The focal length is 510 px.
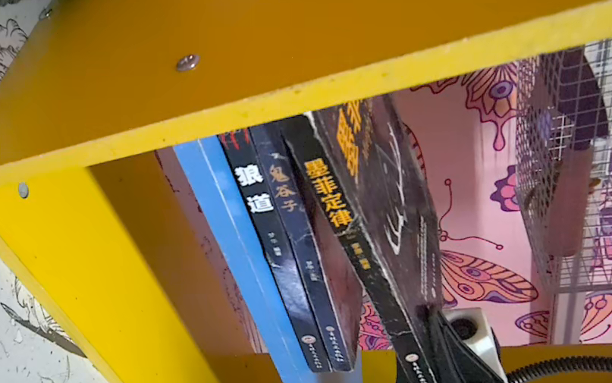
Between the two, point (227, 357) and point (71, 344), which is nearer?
point (71, 344)

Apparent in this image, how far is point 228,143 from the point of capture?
234 mm

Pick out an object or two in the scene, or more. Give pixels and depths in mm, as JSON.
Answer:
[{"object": "top dark book", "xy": [375, 225], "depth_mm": 282}]

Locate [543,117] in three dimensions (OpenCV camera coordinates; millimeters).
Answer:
(184, -55, 529)

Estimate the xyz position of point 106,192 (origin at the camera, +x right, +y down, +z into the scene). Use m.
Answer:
(-0.153, -0.001, 0.371)

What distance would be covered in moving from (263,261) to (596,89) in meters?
0.297

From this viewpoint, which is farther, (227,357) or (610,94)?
(610,94)

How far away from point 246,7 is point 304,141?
68 mm

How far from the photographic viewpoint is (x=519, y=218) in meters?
0.799

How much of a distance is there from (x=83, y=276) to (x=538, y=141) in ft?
1.370

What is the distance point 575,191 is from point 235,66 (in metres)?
0.412

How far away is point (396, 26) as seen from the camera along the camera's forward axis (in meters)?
0.201

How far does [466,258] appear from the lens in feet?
2.771

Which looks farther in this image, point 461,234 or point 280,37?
point 461,234

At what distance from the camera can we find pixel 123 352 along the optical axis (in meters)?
0.360

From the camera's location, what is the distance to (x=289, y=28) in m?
0.222

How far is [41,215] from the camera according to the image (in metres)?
0.288

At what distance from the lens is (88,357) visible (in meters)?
0.332
